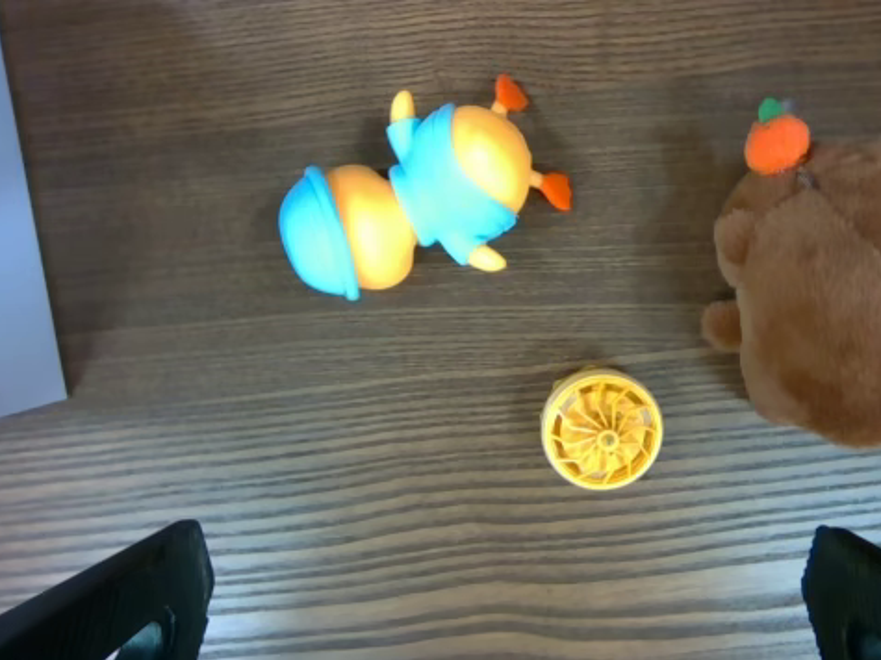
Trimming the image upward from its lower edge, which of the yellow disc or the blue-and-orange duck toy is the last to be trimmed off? the blue-and-orange duck toy
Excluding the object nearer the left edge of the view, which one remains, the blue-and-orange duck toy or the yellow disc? the yellow disc
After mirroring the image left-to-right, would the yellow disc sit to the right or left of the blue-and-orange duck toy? left
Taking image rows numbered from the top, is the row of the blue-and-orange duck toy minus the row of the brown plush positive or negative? negative
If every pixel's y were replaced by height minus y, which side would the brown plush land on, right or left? right
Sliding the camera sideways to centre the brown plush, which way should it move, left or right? right
